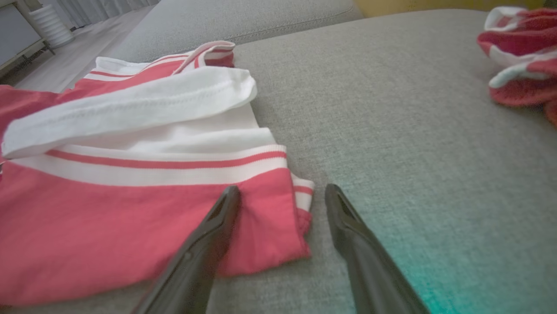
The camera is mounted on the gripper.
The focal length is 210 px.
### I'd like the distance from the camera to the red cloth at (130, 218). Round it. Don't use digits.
Four inches

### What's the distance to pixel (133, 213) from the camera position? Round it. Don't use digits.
Four inches

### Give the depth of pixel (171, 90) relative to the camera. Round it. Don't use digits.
Five inches

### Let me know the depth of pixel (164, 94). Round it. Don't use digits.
Five inches

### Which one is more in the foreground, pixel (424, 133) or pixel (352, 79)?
Pixel (424, 133)

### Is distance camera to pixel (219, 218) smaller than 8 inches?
Yep

